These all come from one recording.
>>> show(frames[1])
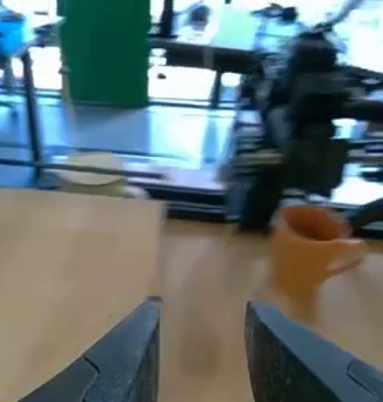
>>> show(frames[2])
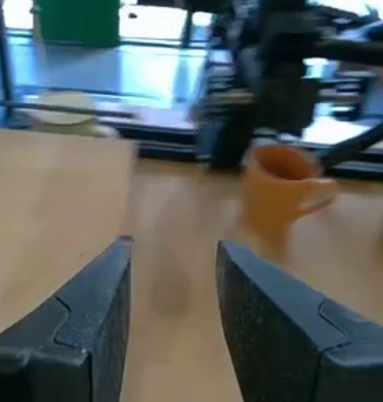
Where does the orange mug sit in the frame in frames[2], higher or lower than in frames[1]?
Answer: higher
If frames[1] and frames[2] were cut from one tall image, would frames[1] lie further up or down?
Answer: up
